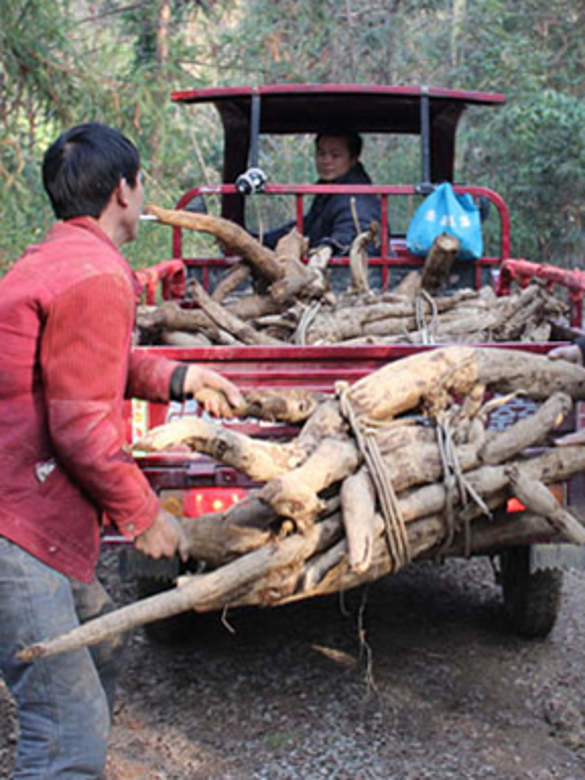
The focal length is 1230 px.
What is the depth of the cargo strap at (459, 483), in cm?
336.5
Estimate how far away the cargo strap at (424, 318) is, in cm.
535.7
